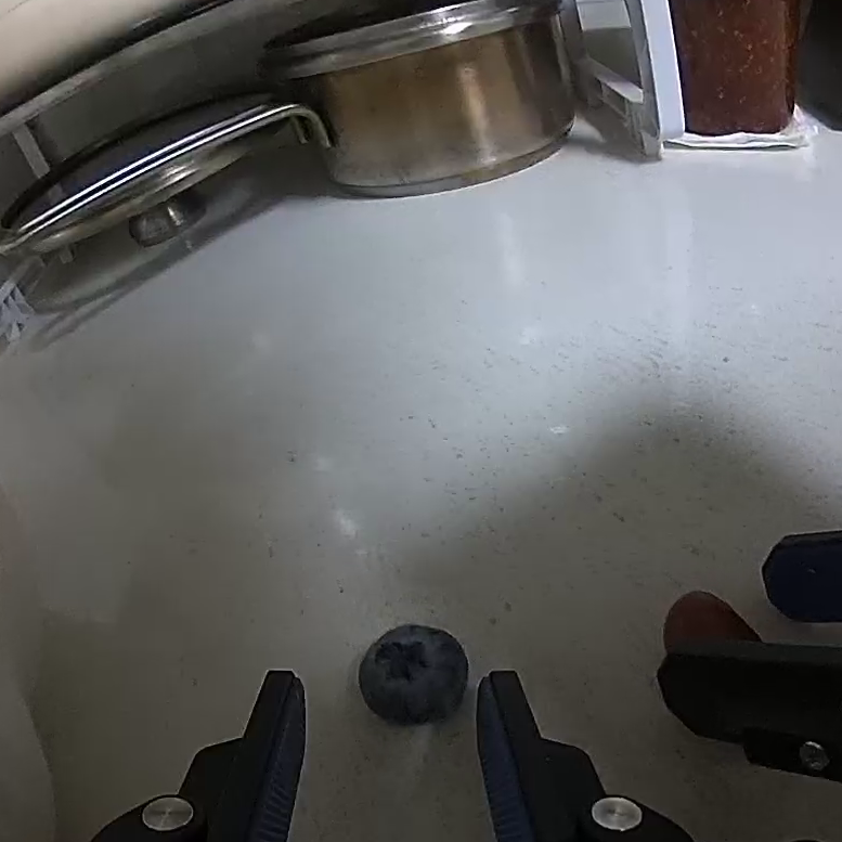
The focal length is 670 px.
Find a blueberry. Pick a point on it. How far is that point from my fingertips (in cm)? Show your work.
Where the fingertips would meet: pixel (387, 693), depth ≈ 13.1 cm
Blueberry: pixel (413, 674), depth ≈ 13.2 cm
Ahead = object depth - fingertip depth = 13.2 - 13.1 = 0.1 cm
Right of the fingertips ≈ 0.5 cm
Down from the fingertips ≈ -0.4 cm
Total distance = sqrt(ahead^2 + right^2 + down^2) = sqrt(0.1^2 + 0.5^2 + (-0.4)^2) = 0.6 cm
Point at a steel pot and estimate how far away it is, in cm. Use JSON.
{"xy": [440, 100], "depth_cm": 26.9}
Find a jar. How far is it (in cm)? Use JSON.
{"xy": [733, 24], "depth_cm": 22.7}
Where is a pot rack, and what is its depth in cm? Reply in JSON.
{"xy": [635, 2], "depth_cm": 21.2}
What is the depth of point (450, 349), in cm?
22.0
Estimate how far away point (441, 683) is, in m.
0.133
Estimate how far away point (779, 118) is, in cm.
26.7
